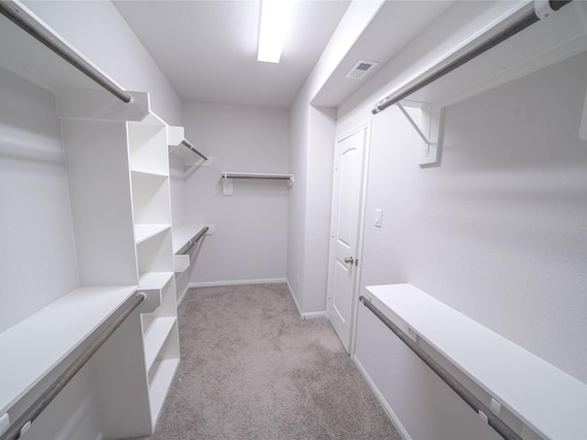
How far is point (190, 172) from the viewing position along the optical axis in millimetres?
3238

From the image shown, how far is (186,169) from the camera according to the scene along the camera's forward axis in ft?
10.5

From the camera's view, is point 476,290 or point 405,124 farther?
point 405,124

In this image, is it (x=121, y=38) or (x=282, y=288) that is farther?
(x=282, y=288)

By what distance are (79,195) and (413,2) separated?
1.87 m

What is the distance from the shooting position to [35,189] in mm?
944

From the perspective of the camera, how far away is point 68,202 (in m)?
1.12

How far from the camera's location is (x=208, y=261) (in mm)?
3493

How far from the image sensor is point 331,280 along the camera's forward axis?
2.54 metres

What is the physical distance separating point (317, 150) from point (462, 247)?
1752mm

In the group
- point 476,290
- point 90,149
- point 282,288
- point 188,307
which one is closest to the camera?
point 476,290

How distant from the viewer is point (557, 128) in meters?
0.70

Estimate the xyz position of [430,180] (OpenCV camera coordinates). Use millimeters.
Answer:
(726, -208, 1181)

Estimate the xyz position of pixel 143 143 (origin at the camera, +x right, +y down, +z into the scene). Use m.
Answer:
(-1.09, -0.56, 1.61)

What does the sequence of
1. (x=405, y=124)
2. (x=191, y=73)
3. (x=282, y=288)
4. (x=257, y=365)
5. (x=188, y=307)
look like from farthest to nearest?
(x=282, y=288) → (x=188, y=307) → (x=191, y=73) → (x=257, y=365) → (x=405, y=124)

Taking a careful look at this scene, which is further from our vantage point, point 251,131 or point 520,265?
point 251,131

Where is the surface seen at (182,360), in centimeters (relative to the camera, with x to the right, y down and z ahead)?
(-101, 127, 200)

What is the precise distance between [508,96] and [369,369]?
6.30 ft

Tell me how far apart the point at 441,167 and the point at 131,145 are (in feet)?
6.47

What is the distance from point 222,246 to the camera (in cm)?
350

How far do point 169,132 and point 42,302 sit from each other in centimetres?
139

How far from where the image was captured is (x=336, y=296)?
2.41 metres

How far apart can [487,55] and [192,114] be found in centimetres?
334
